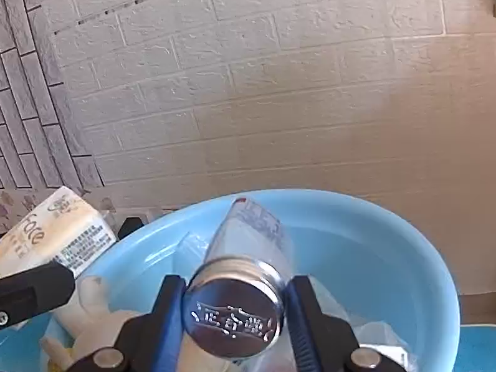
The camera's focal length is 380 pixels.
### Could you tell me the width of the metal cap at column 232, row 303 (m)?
around 0.029 m

